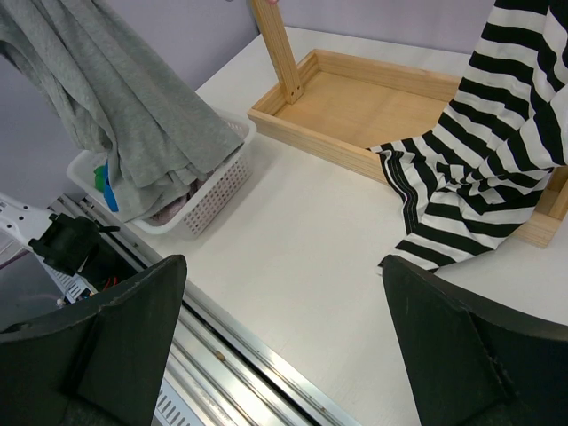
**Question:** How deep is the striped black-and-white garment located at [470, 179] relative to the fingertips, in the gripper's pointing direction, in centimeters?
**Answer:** The remaining forward travel before the fingers are even with the striped black-and-white garment located at [470, 179] is 21.6 cm.

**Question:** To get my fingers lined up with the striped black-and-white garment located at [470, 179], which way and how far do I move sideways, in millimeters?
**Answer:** The side-to-side move that centers the gripper on the striped black-and-white garment located at [470, 179] is 220 mm to the right.

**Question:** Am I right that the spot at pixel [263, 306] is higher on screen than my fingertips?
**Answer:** No.

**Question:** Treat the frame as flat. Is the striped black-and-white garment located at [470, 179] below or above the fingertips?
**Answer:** In the frame, the striped black-and-white garment located at [470, 179] is above the fingertips.

